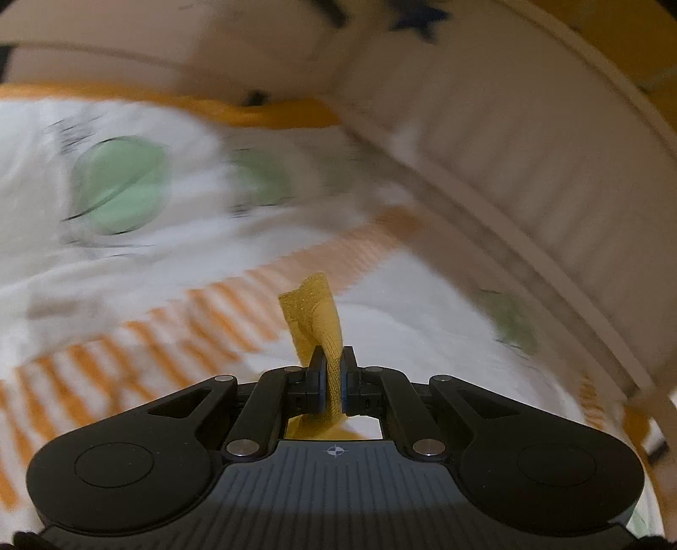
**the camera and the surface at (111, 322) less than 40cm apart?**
yes

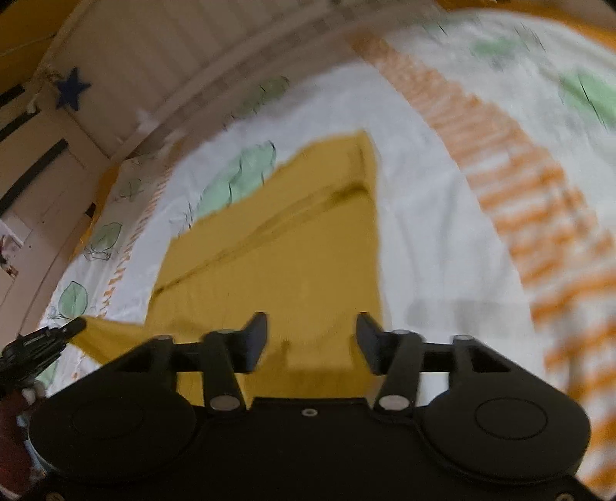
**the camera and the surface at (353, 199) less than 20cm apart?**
no

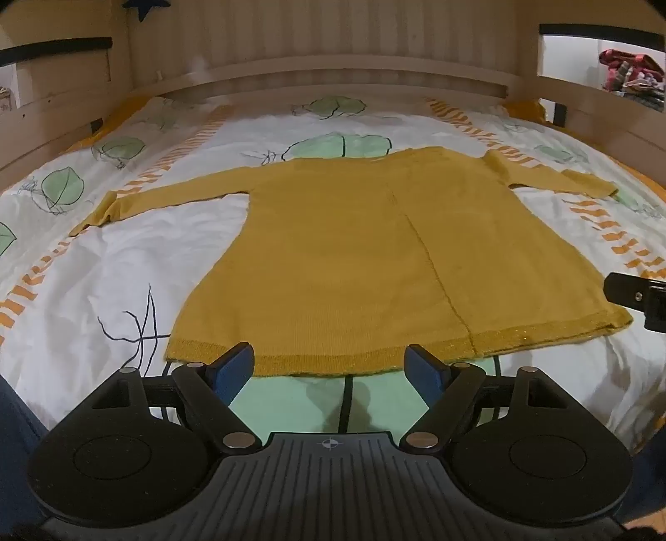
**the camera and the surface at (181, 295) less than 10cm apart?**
no

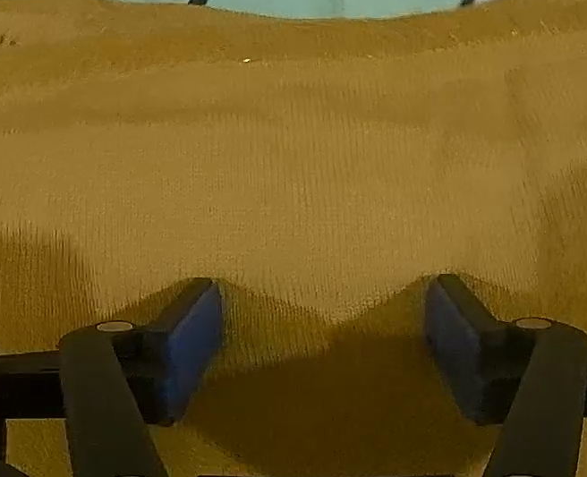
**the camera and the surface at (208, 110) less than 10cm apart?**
no

